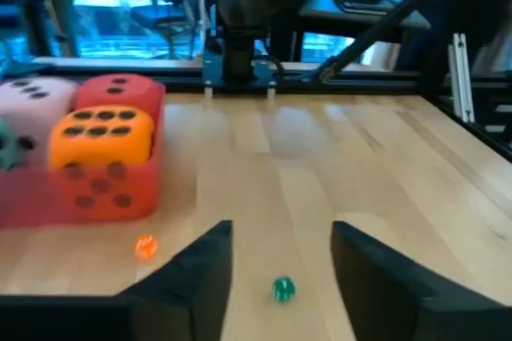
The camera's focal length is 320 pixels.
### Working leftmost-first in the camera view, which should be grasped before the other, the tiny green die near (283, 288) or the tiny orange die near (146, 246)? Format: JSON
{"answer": "the tiny orange die"}

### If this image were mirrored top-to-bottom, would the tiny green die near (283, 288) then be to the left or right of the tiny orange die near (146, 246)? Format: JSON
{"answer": "right"}

